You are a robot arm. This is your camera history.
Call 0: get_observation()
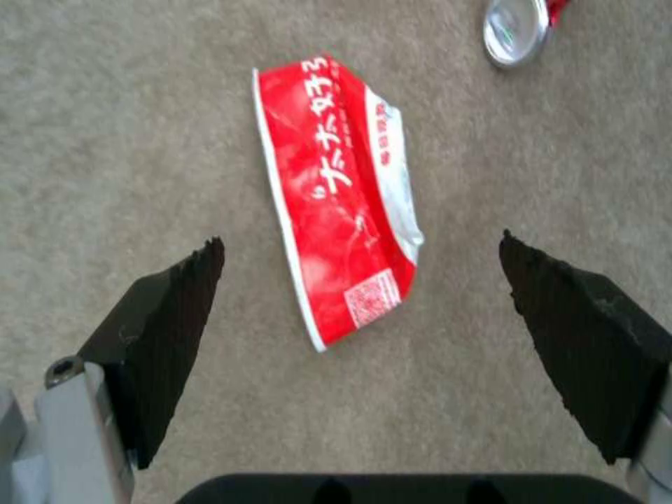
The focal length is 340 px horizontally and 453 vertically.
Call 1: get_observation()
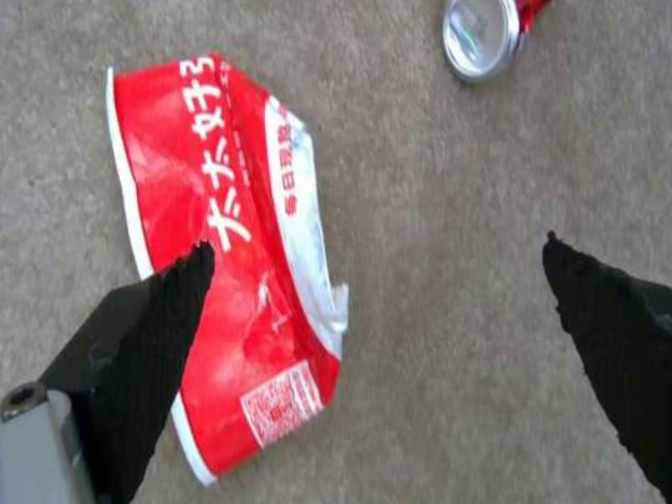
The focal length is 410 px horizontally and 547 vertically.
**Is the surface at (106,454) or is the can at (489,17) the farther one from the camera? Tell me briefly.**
The can at (489,17) is deeper.

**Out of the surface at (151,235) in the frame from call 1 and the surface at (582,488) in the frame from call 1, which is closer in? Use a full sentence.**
The surface at (151,235) in the frame from call 1 is closer to the camera.

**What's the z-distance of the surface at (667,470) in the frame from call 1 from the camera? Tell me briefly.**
7.9 cm, roughly.

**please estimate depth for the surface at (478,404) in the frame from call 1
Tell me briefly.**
It's about 26.2 cm away.

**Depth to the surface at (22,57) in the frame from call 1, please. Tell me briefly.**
Somewhere near 20.2 cm.

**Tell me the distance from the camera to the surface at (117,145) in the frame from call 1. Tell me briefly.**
Roughly 19.5 cm from the viewpoint.

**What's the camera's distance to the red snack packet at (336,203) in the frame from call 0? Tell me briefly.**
About 23.9 cm from the camera.

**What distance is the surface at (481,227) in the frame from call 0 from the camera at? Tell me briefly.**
It's about 29.6 cm away.

